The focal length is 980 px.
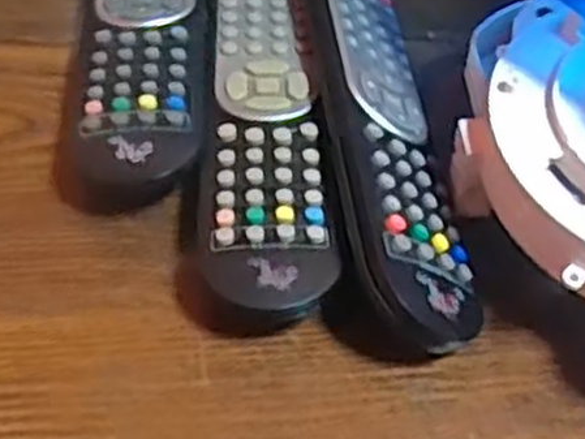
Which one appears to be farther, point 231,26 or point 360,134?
point 231,26

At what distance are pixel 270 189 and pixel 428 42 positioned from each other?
0.138 meters

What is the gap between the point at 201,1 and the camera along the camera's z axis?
422 millimetres

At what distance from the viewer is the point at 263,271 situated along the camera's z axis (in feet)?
1.050

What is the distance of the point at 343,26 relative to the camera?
0.389 m

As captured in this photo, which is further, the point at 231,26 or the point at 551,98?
the point at 231,26

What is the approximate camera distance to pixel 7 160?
0.389 metres

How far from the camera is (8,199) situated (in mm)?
376

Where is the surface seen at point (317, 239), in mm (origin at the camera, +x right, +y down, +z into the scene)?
(8, 7, 329)

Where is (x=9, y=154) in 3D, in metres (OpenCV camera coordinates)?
(-0.109, -0.025, 0.391)

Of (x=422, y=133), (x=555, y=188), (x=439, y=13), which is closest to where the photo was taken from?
(x=555, y=188)

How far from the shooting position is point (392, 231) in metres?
0.319

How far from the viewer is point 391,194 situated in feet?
1.079

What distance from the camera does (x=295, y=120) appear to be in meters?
0.372

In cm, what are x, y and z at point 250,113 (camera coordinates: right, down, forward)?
(-1.5, -4.0, 37.4)

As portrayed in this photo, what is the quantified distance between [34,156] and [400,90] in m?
0.144

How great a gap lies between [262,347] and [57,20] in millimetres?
196

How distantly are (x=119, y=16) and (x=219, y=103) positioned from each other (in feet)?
0.226

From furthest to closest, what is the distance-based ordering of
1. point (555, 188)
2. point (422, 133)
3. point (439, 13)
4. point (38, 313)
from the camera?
point (439, 13), point (422, 133), point (38, 313), point (555, 188)

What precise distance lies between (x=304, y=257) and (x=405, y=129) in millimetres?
73

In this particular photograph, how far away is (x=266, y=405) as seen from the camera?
1.034ft

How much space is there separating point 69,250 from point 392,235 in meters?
0.119

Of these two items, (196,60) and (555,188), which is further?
(196,60)
